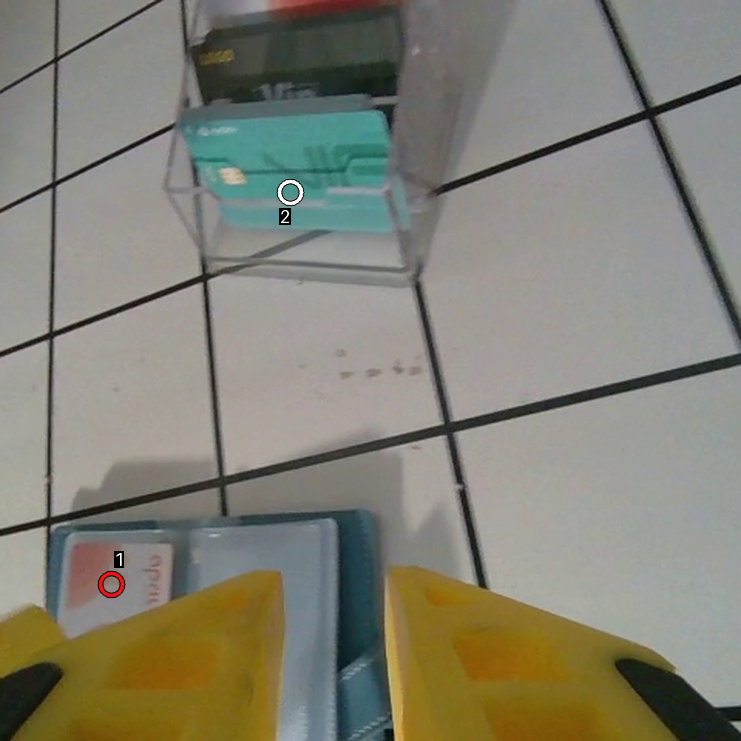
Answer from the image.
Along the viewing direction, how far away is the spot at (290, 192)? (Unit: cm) 25.8 centimetres or so.
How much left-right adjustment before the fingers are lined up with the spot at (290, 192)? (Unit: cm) I'd say 1.5 centimetres to the left.
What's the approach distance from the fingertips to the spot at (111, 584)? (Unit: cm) 12.3 centimetres more.
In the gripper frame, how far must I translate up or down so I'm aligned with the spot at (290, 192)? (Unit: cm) 2.7 centimetres up relative to the gripper axis.
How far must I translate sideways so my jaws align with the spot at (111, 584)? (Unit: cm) Approximately 9.1 centimetres to the left.
